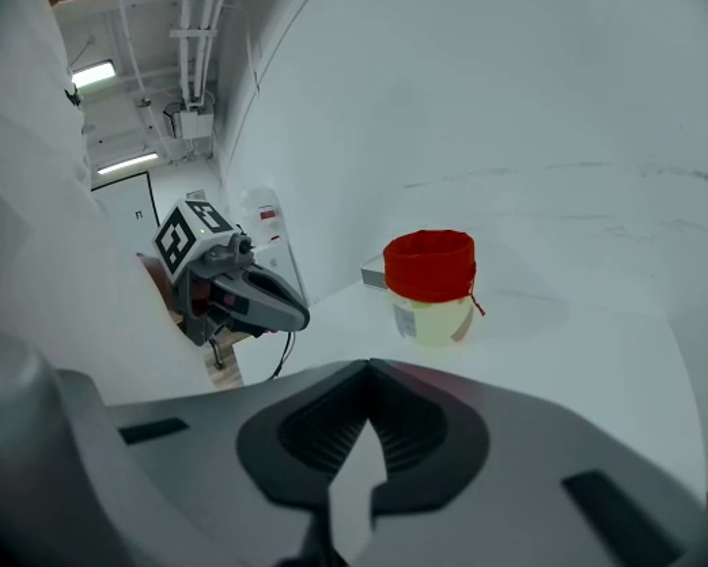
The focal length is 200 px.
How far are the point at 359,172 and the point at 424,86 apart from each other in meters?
0.38

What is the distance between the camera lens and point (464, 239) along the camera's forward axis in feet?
1.22

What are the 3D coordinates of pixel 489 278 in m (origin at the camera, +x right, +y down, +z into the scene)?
(0.366, -0.008, 0.491)

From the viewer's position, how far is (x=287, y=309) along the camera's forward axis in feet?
0.69

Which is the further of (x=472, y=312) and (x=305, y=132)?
(x=305, y=132)

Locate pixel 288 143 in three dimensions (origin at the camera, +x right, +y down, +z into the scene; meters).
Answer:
(-0.405, -0.826, 1.044)

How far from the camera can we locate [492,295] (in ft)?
1.53

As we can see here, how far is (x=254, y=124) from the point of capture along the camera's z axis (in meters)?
1.38

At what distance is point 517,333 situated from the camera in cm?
33.4

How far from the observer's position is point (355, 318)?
0.55 meters

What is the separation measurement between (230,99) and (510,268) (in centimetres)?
318.4

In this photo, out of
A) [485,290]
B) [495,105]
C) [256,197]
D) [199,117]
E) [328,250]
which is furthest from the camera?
[199,117]

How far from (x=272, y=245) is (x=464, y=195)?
1431mm

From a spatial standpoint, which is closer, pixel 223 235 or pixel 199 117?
pixel 223 235

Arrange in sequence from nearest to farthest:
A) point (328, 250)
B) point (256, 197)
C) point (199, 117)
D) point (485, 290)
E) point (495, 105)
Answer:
point (495, 105)
point (485, 290)
point (328, 250)
point (256, 197)
point (199, 117)

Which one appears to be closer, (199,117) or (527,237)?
(527,237)

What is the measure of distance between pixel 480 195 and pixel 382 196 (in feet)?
1.12

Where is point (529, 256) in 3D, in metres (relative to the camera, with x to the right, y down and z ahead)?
(0.414, -0.055, 0.389)

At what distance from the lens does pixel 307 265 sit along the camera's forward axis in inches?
57.10

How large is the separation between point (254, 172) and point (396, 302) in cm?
200.5

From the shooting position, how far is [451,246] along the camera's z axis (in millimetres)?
416

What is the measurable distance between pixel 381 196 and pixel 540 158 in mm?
496

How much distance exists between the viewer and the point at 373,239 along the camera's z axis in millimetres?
805
